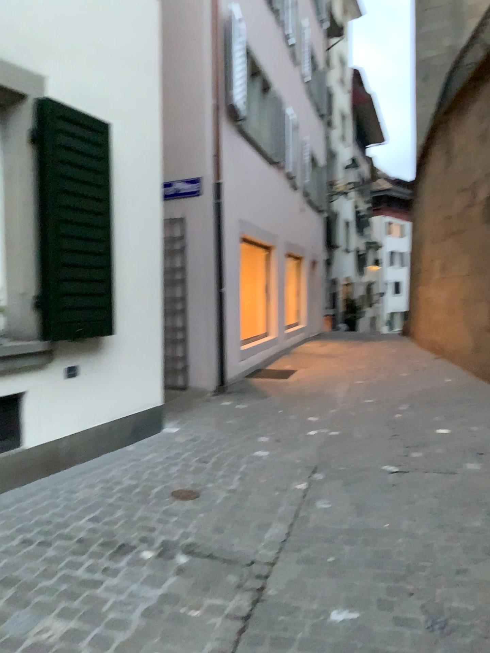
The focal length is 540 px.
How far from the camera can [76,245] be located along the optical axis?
3742 millimetres

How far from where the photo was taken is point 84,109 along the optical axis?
12.8 feet

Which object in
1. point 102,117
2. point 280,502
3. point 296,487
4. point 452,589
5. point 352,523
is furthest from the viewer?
point 102,117

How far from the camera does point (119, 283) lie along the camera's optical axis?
434 centimetres

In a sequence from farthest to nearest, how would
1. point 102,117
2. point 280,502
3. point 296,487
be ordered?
point 102,117
point 296,487
point 280,502

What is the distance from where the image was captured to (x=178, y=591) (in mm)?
2334

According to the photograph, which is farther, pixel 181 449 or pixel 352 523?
pixel 181 449

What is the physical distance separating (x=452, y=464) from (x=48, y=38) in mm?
3984

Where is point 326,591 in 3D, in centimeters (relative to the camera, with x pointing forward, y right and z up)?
(233, 36, -117)

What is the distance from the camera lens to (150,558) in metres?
2.59

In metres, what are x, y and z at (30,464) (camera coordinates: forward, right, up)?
(3.51, -1.38, -0.94)

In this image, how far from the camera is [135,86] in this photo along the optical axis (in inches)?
178

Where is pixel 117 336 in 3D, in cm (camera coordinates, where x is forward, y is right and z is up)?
(433, -101, -14)

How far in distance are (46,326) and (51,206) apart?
0.77 metres

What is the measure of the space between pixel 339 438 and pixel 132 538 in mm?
2282

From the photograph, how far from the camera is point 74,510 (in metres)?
3.08

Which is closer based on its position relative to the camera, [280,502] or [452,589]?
[452,589]

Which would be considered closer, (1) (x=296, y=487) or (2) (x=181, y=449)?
(1) (x=296, y=487)

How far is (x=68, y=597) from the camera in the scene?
2254 millimetres

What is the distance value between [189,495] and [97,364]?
1.30 metres

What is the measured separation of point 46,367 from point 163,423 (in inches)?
61.8

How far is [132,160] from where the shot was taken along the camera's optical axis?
446cm

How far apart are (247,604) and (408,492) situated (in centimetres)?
151
